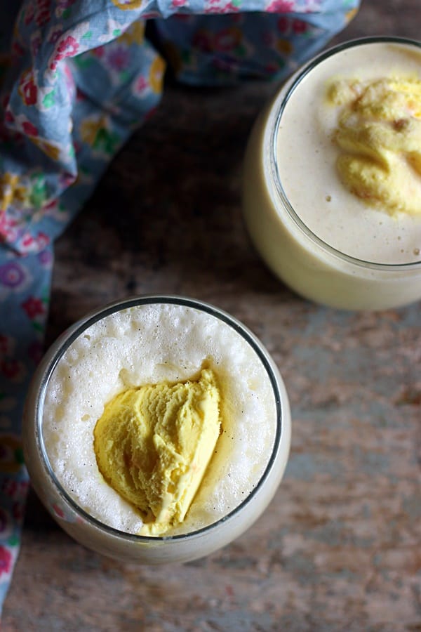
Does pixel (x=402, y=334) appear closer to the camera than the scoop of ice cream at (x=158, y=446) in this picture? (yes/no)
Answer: no
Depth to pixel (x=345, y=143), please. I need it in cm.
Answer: Close to 33.2 cm.
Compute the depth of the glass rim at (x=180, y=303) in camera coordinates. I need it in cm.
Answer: 31.7 cm.
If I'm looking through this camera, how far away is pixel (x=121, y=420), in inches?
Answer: Roughly 12.2 in.
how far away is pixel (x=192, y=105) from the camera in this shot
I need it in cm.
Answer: 39.9 cm or so.
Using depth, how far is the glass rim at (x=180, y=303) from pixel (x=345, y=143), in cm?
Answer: The distance is about 7.2 cm.
